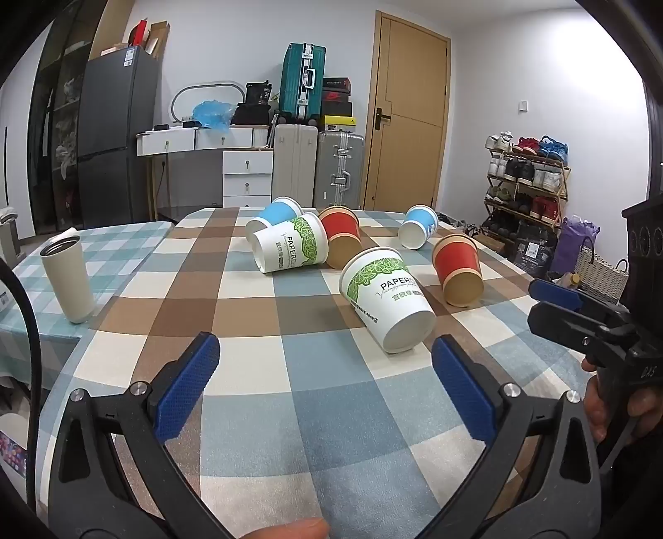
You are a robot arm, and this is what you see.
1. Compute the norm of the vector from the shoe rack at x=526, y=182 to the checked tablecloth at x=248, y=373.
2.07m
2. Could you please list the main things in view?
I can see paper cups and a tumbler on checked tablecloths, with suitcases, a fridge, a white desk, a door and a shoe rack behind them.
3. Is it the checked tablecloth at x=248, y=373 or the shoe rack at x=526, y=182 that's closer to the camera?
the checked tablecloth
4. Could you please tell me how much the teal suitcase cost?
Sorry, the photo can't show that.
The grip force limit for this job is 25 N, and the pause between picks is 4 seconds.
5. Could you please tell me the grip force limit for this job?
The grip force limit is 25 N.
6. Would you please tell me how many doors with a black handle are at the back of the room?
There is one door with a black handle.
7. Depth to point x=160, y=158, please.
1.83m
